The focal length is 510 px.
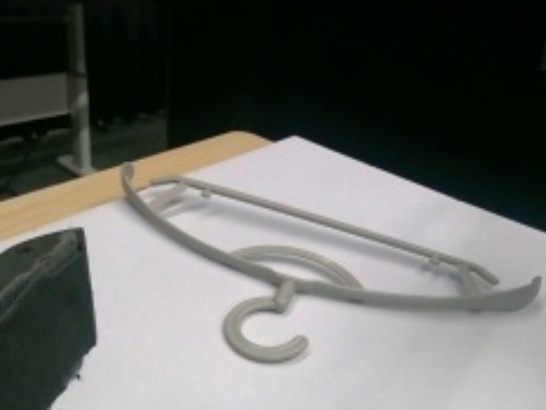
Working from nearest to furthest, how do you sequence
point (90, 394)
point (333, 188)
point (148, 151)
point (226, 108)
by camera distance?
point (90, 394)
point (333, 188)
point (226, 108)
point (148, 151)

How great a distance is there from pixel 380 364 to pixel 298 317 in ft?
0.238

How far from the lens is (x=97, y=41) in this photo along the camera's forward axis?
2.322 metres

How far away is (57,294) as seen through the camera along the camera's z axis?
0.076 m

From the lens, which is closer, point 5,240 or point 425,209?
point 5,240

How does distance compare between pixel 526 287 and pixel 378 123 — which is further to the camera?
pixel 378 123

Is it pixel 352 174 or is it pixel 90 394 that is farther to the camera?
pixel 352 174

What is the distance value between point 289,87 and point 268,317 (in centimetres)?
105.0

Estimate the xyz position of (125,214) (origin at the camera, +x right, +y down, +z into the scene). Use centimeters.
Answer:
(-14.2, 0.9, 49.9)

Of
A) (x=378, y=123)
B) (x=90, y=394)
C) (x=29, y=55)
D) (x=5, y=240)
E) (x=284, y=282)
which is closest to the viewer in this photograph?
(x=90, y=394)

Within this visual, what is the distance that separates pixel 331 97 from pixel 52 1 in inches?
26.44

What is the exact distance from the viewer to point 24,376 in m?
0.068

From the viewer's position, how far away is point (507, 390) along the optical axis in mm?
357

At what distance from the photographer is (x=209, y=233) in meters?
0.490

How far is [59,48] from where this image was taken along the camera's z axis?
6.888 feet

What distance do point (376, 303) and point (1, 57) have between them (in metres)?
1.974

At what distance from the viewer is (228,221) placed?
51.2 centimetres

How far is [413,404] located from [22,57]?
6.859 feet

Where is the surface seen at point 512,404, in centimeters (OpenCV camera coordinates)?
(16.8, 14.0, 34.6)

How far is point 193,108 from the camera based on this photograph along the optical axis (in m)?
1.693

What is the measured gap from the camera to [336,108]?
1269mm

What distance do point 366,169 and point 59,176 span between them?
5.392 feet

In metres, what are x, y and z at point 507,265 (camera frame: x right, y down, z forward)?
(0.238, 0.062, 0.504)
